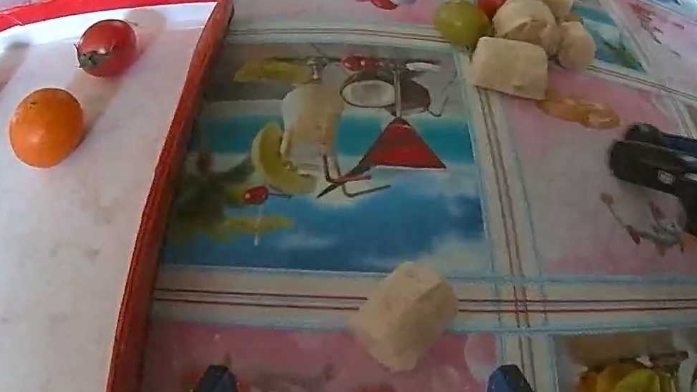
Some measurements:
In this picture, the red tray near x=175, y=166 is positioned, with respect to the pale chunk near x=406, y=316, to the left.
The answer for where the tomato near x=107, y=47 is vertically in the image relative to the red tray near x=175, y=166 is up.
Looking at the image, the red tray near x=175, y=166 is positioned relative to the pale chunk near x=406, y=316 in this vertical direction: up.
In this photo, the way the pale chunk near x=406, y=316 must go, left or right, to reach the tomato near x=107, y=47 is left.
